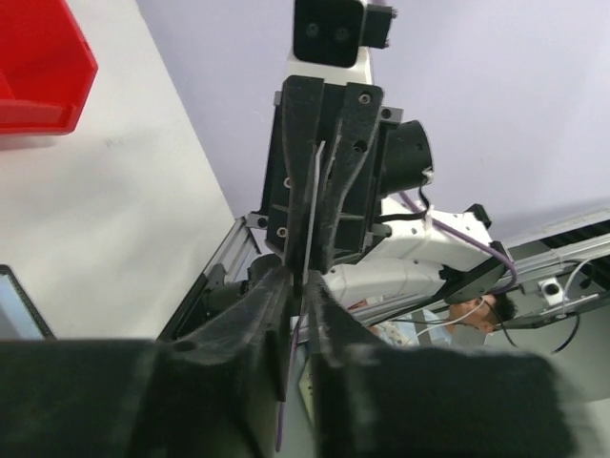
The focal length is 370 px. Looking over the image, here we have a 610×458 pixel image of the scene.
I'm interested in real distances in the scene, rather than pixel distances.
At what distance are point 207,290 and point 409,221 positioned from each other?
0.952 feet

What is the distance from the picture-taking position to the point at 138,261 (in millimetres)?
407

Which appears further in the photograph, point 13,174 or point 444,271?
point 444,271

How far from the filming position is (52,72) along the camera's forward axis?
0.308 m

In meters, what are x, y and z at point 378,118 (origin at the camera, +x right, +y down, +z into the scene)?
(0.040, -0.065, 0.212)

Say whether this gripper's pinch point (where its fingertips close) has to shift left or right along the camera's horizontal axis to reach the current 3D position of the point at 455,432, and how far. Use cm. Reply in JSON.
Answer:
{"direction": "right", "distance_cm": 1.6}

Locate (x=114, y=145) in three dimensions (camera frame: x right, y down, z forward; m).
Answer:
(-0.226, -0.102, 0.432)

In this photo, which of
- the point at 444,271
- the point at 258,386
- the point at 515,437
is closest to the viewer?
the point at 515,437

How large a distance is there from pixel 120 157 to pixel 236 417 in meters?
0.443

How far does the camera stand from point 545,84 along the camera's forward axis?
2.283ft

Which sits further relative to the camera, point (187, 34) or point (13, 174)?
point (187, 34)

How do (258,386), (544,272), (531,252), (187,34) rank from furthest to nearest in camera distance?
(531,252), (544,272), (187,34), (258,386)

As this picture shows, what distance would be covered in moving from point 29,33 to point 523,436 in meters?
0.409

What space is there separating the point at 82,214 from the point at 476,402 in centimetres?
39.2

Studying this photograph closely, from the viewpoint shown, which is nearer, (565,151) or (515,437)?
(515,437)

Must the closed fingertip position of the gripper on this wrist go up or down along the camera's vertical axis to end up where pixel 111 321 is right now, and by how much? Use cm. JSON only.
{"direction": "down", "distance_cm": 6.5}

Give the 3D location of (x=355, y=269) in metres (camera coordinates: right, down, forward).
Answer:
(0.059, 0.047, 0.483)

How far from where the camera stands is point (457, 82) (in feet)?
2.292

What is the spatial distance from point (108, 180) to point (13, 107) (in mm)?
146

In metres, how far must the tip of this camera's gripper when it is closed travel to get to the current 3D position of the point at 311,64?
0.150

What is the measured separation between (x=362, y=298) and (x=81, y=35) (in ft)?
1.362

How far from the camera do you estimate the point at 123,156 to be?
442mm

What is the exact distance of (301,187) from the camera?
0.180 metres

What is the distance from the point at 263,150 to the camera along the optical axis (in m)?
0.735

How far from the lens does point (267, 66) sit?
0.678 metres

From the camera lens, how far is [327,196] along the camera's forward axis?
6.95 inches

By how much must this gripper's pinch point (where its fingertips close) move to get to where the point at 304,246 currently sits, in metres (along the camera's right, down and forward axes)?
(0.003, -0.010, 0.013)
